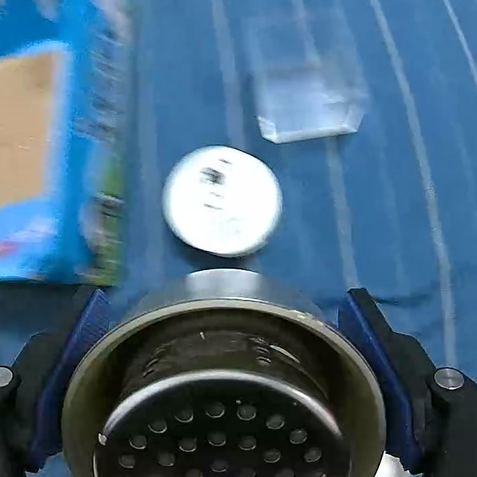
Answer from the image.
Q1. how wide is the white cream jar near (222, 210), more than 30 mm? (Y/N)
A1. Y

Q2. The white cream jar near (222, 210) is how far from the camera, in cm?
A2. It's roughly 25.5 cm from the lens.

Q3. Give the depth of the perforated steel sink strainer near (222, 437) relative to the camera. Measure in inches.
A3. About 2.5 in.

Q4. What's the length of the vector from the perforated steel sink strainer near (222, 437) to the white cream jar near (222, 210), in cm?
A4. 19.3 cm or so.

